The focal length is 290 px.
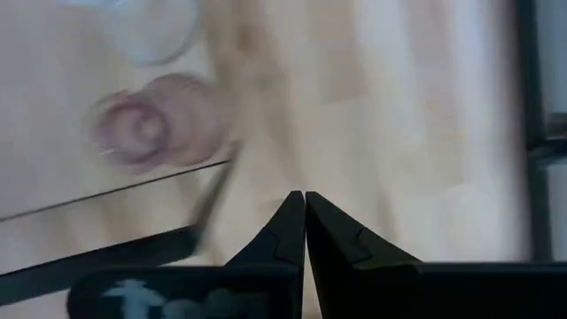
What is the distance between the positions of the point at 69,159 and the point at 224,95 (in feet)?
0.51

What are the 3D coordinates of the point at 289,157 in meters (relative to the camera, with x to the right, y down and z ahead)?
(0.008, -0.003, 0.278)

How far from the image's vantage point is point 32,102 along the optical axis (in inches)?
9.97

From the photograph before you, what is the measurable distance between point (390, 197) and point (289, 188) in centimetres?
10.3

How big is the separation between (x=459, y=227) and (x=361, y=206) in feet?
0.36

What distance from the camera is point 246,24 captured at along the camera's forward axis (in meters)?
0.25

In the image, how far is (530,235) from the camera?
0.31 metres

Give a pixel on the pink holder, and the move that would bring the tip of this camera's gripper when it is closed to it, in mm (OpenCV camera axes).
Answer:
(146, 125), offset (-121, -47, 127)

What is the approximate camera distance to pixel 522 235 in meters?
0.31

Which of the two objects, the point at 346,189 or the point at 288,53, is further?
the point at 346,189

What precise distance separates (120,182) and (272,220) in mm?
242

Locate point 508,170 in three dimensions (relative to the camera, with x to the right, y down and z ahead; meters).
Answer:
(0.235, 0.011, 0.295)

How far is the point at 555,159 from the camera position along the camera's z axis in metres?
0.26

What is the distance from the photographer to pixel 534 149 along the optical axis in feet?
0.91

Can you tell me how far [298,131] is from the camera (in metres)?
0.28

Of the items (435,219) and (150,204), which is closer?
(150,204)

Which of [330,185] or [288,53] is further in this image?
[330,185]

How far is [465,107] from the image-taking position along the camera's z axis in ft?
0.92
